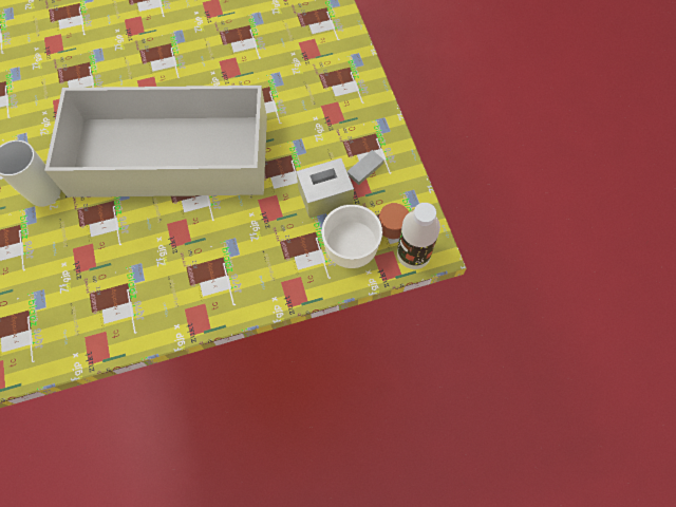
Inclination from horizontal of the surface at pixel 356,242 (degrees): 0°
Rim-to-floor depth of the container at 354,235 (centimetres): 4.4cm
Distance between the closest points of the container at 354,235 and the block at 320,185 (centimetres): 2.0cm
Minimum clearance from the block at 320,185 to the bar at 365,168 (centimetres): 1.0cm
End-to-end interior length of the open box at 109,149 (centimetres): 31.7cm
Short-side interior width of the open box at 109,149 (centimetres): 14.7cm
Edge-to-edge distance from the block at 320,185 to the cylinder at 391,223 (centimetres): 5.1cm
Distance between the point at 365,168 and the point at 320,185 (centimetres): 10.3cm
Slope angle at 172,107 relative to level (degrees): 90°
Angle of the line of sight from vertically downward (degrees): 24°
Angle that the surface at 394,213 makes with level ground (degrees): 0°
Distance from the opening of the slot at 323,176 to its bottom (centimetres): 2.3cm
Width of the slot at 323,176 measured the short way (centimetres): 1.9cm
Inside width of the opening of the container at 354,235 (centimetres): 8.6cm
